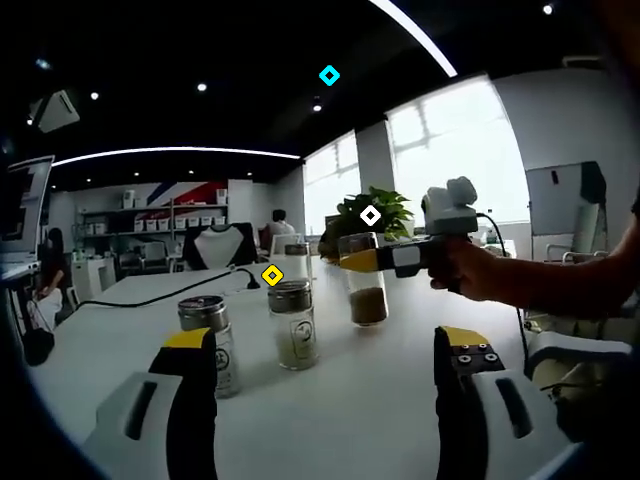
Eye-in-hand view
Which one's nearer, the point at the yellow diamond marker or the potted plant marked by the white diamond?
The point at the yellow diamond marker is closer to the camera.
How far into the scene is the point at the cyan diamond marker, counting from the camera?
Close to 2130 millimetres.
